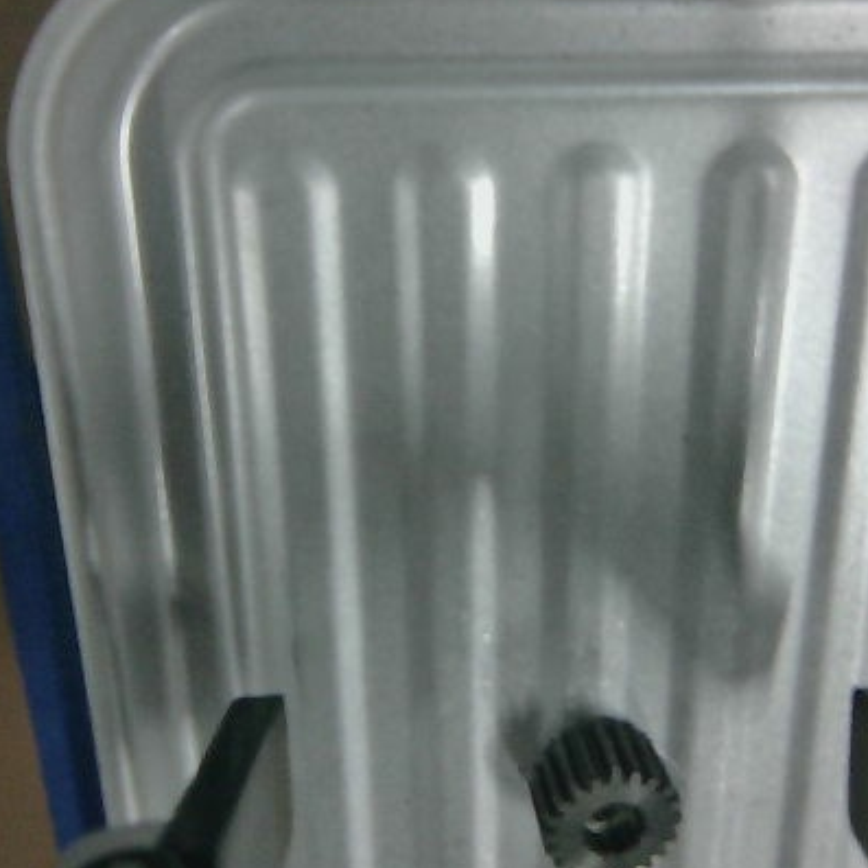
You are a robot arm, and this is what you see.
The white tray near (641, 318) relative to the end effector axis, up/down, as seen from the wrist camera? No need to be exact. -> 6 centimeters up
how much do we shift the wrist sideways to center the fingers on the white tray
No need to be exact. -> 1 centimeter to the right
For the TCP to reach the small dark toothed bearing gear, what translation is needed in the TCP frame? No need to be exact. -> 1 centimeter to the right, then 1 centimeter down, then 1 centimeter back
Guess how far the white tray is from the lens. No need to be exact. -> 14 centimeters
